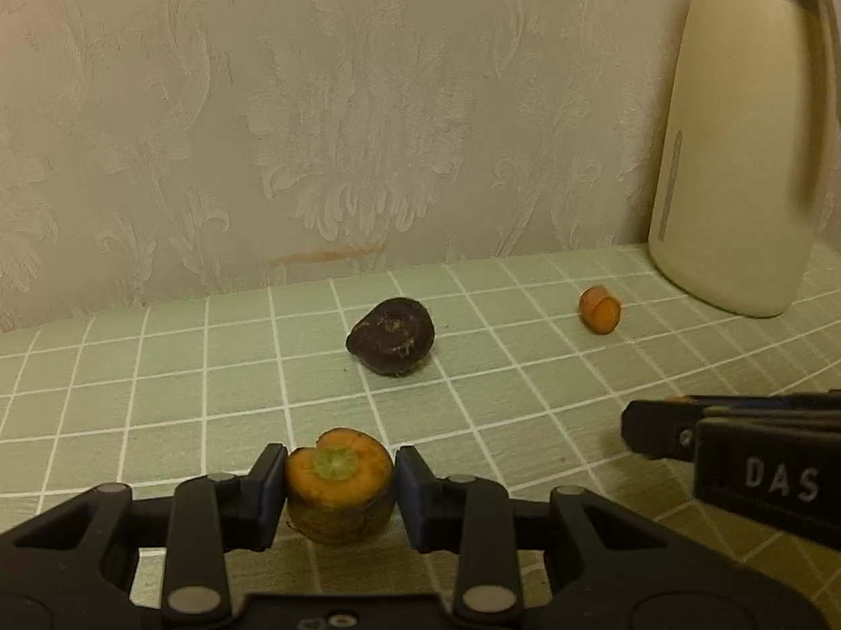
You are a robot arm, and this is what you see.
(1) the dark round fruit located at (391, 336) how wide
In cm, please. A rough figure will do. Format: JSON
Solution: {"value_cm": 4}
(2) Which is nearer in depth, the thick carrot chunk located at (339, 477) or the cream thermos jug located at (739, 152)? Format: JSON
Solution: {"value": "thick carrot chunk"}
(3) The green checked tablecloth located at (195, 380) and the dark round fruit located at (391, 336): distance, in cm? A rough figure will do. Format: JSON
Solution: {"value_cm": 10}
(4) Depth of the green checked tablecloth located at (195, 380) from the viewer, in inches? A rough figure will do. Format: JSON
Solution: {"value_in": 9}
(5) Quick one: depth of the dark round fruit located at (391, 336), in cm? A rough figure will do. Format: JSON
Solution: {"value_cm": 23}
